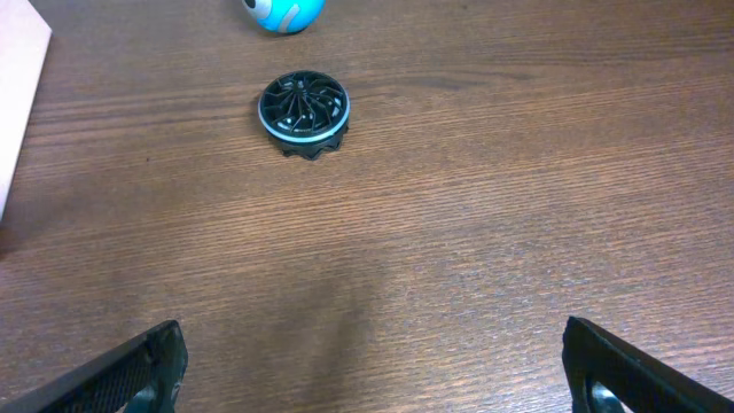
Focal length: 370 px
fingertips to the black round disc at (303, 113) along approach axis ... 14.0 centimetres
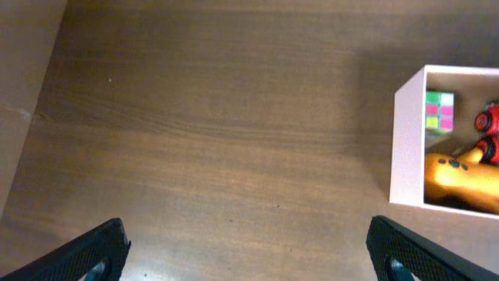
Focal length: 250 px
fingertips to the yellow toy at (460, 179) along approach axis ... 20.7 centimetres
